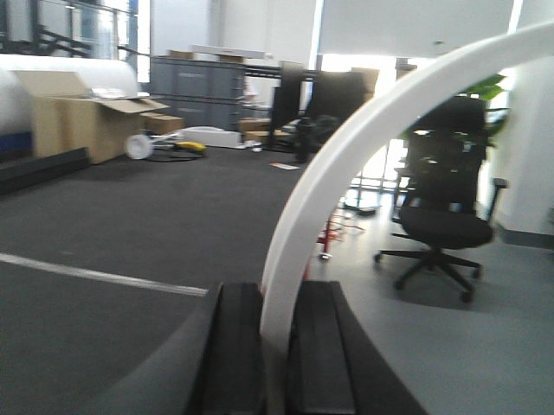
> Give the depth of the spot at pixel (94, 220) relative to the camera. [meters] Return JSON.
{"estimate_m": 1.11}
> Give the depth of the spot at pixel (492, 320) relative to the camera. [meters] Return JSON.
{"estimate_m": 2.06}
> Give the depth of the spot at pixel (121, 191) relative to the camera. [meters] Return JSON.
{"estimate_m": 1.35}
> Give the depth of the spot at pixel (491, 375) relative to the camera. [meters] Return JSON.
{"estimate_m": 1.68}
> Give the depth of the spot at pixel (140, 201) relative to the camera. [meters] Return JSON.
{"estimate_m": 1.29}
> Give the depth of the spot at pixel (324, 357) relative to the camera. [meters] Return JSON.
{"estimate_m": 0.08}
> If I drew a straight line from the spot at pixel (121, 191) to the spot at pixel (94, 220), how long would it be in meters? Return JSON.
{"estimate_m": 0.25}
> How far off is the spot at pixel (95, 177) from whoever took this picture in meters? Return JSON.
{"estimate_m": 1.50}
